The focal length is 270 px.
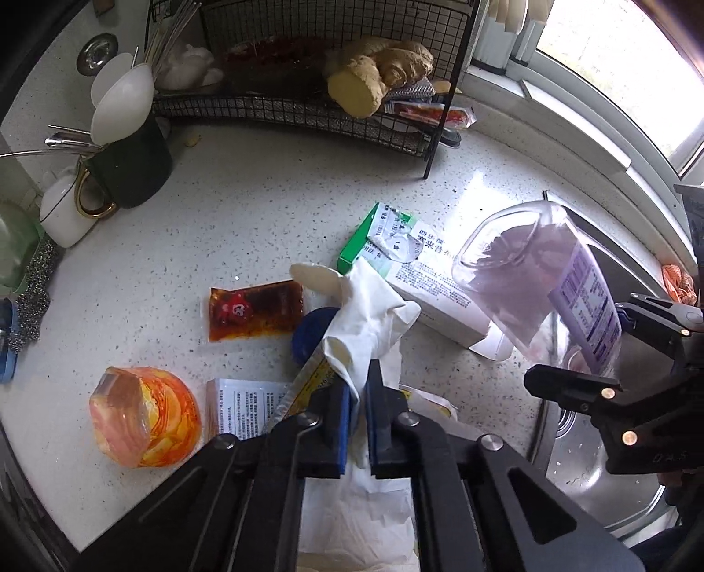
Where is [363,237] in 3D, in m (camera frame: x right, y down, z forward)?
(0.005, -0.037, 0.173)

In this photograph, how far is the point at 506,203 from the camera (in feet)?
0.762

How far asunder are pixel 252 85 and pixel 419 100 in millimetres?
173

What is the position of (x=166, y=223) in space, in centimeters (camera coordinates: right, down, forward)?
(-17.4, -6.6, 19.6)

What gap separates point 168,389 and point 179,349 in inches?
1.77

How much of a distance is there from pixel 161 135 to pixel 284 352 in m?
0.257

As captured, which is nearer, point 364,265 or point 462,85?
point 364,265

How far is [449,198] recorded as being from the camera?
0.225 meters

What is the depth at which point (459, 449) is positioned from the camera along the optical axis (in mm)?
67

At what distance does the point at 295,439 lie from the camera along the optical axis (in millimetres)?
68

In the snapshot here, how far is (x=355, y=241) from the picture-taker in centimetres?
17.2

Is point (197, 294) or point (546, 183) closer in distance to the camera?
point (197, 294)

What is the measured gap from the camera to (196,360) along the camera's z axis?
0.156 m

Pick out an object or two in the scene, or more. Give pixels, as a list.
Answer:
- window (625, 57)

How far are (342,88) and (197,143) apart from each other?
196 millimetres

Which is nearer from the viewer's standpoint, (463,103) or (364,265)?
(364,265)

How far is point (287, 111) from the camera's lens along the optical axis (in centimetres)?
21.3

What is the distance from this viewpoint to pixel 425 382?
163mm
